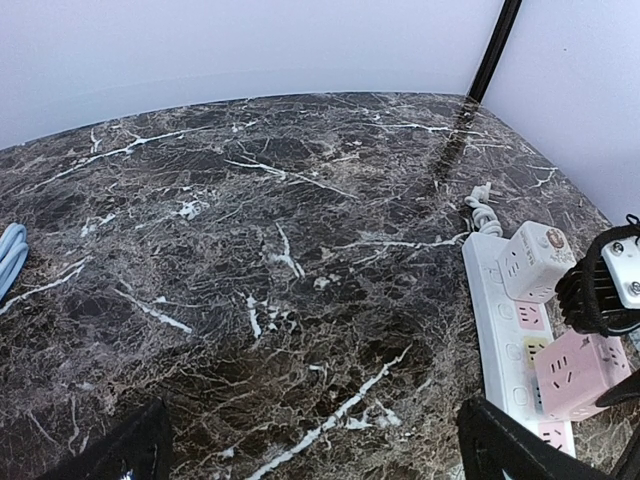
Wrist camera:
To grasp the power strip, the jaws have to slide right.
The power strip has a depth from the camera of 27.0 cm.
